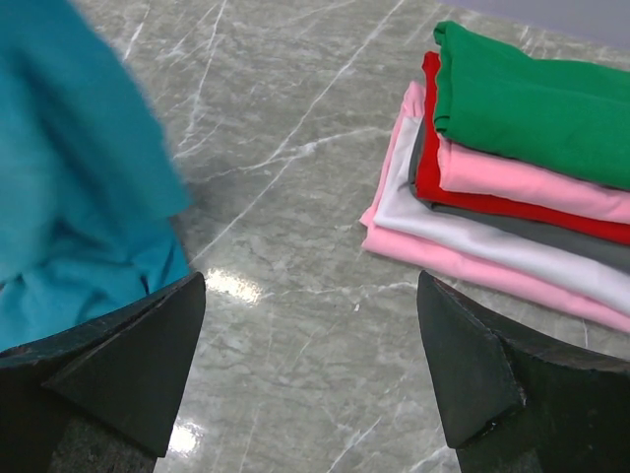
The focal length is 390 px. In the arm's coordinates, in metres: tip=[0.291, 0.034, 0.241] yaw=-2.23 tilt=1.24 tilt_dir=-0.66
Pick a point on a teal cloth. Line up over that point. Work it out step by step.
Teal cloth: at (93, 189)
Where the gripper would land: (321, 340)
Offset right in the image ≈ -0.187 m
Offset up in the image ≈ 0.111 m
Image right, in the arm's axes = (cos(yaw), sin(yaw)) = (cos(-2.23), sin(-2.23)) = (-0.612, -0.790)
Image up, in the arm's axes = (-sin(yaw), cos(yaw)) = (0.790, -0.612)
Move = offset right × image right + offset up × image up = -0.187 × (-0.612, -0.790) + 0.111 × (0.790, -0.612) = (0.202, 0.080) m
Target = tip + move = (0.291, 0.034) + (0.202, 0.080) = (0.493, 0.114) m
Length of the move = √(0.202² + 0.080²) = 0.217 m
Already lined up (within 0.02 m)? 0.217 ≥ 0.02, so no
